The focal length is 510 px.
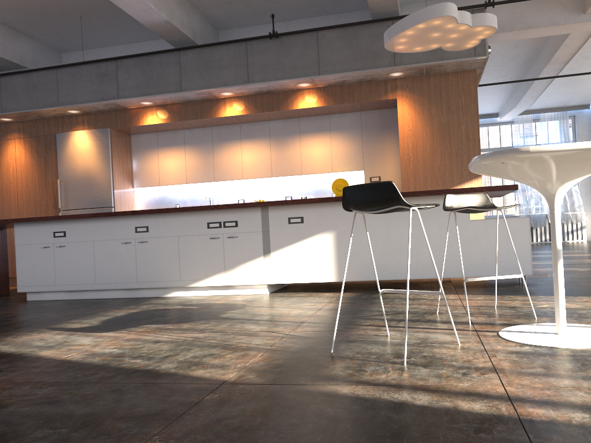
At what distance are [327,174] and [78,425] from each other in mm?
6687

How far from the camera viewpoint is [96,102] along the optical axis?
7.54 meters

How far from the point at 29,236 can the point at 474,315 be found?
507 centimetres

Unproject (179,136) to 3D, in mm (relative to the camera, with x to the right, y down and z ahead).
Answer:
(-2260, -1582, 8394)

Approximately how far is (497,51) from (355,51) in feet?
14.8

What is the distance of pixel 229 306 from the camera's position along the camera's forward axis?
15.0 ft

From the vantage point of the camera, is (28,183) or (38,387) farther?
(28,183)

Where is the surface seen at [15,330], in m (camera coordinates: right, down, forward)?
(-2.24, 0.73, 3.79)

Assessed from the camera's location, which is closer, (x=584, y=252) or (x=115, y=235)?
(x=115, y=235)

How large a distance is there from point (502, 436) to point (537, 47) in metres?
10.0

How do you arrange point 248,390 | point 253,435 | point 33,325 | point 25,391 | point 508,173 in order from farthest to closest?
point 33,325 > point 508,173 > point 25,391 > point 248,390 > point 253,435

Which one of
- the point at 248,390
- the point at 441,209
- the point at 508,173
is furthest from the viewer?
the point at 441,209

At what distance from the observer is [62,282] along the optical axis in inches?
230

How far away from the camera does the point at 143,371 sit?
2.37m

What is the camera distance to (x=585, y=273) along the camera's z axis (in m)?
5.79

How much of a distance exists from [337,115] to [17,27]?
5.02 m

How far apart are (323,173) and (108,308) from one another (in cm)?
410

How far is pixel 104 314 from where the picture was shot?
4.42 meters

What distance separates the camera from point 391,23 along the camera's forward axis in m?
6.65

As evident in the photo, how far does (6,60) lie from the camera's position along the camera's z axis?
770cm

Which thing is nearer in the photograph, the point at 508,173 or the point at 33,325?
the point at 508,173

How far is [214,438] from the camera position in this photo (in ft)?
5.03

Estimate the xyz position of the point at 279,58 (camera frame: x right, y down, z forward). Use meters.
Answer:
(-0.51, -2.37, 6.96)
